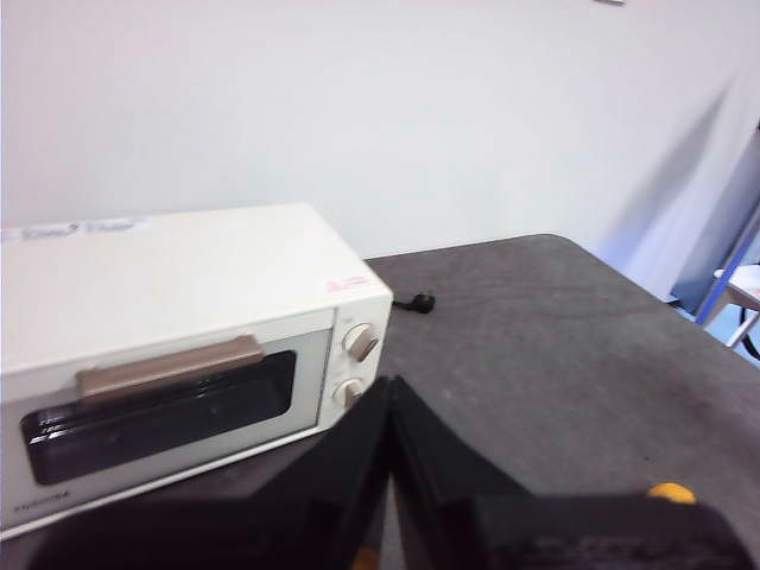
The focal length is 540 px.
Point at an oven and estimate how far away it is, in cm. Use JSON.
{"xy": [179, 355], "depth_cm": 42.9}
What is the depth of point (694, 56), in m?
1.134
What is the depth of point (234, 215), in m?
0.604
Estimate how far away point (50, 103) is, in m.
0.610
